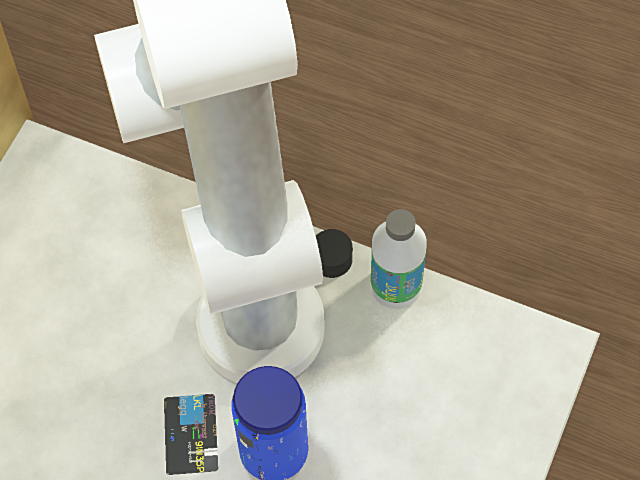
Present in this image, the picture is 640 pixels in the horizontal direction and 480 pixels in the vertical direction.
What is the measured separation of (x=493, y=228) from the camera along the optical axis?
240.2 cm

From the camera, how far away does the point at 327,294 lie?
1628 millimetres

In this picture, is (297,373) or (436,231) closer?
(297,373)

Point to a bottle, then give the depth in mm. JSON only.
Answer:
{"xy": [398, 260], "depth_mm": 1524}

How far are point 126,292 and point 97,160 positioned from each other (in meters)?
0.175

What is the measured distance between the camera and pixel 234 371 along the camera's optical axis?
5.093 ft

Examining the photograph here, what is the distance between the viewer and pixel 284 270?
1398 millimetres

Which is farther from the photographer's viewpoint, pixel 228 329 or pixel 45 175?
pixel 45 175

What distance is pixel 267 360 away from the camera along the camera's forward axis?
61.20 inches

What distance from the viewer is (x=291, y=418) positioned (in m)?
1.402

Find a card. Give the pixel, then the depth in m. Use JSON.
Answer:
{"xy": [190, 434], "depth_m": 1.554}

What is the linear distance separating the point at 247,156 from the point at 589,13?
1.455m

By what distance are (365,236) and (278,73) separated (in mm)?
1199

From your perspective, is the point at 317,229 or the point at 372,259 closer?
the point at 372,259

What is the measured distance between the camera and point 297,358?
61.22 inches

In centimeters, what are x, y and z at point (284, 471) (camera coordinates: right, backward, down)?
(-3.6, -150.1, 23.4)

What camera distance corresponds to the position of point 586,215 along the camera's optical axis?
2.411 meters

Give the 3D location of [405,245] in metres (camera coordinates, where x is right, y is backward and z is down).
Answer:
(0.087, -1.515, 0.006)

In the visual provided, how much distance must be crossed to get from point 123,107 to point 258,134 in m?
0.143
